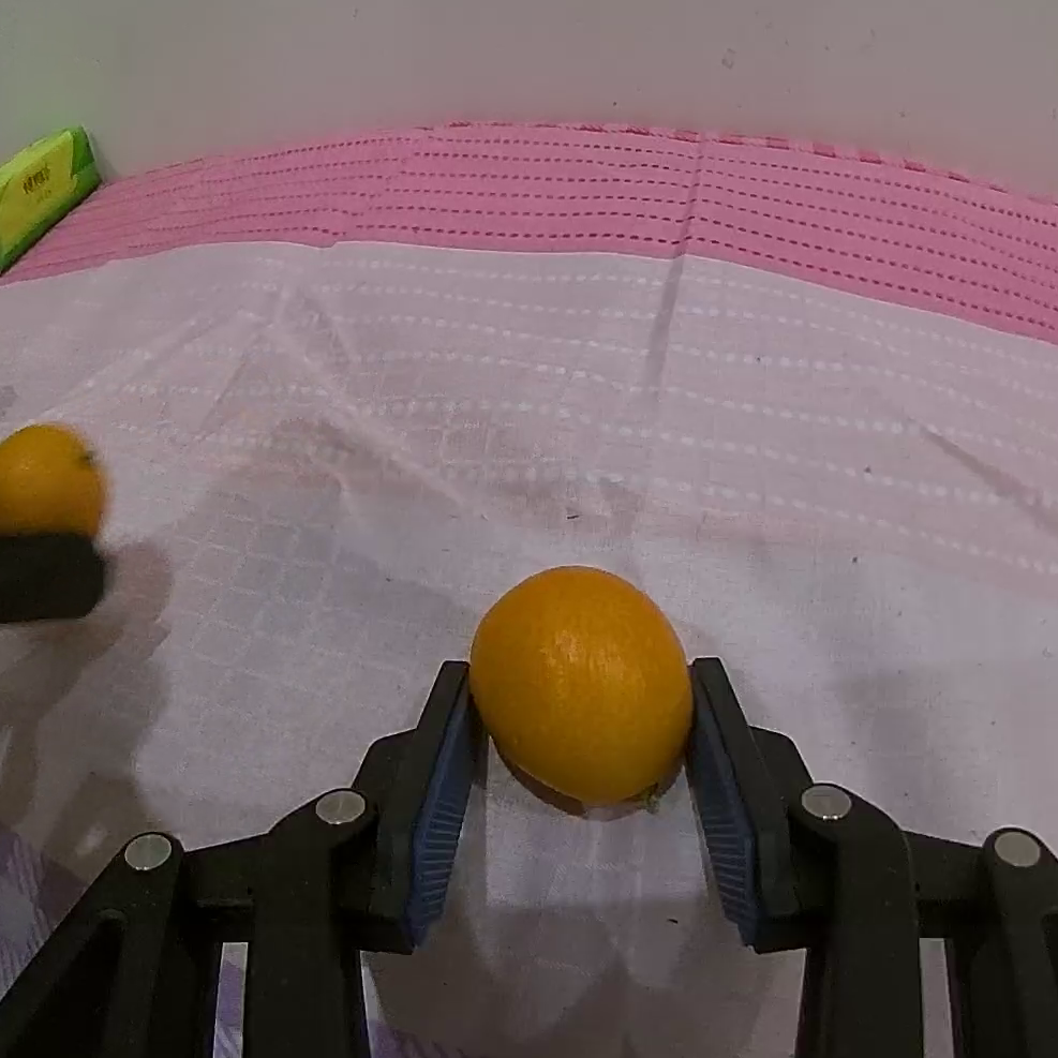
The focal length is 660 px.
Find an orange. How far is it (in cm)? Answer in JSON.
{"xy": [580, 682], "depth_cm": 9.8}
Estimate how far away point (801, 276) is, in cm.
22.2
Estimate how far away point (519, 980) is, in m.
0.09
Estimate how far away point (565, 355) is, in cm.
19.2
